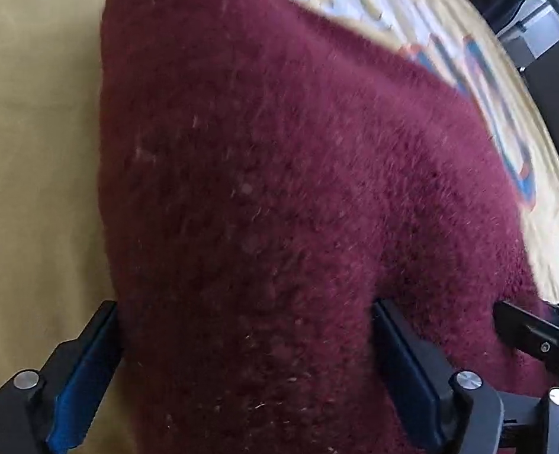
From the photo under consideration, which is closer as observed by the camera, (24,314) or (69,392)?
(69,392)

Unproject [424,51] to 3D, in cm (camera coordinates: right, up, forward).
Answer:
(15.4, 17.6, 32.3)

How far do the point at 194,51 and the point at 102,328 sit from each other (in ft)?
0.27

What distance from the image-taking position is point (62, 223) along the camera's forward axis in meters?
0.12

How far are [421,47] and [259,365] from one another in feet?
1.17

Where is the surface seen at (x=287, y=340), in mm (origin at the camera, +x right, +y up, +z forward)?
(2, -27, 85)

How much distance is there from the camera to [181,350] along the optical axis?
0.09 m

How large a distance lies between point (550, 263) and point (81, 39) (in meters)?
0.49

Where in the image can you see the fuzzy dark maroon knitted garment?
(270, 163)

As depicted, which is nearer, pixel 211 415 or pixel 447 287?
pixel 211 415

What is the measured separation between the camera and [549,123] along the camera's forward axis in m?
0.85

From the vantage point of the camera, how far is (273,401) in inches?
3.21

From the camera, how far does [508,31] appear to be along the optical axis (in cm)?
139.8

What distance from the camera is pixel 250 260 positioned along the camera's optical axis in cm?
8.7

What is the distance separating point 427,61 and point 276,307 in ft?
1.07

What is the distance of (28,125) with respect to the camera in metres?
0.12

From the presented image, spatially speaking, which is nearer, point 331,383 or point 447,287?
point 331,383

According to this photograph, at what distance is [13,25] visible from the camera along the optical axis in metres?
0.13
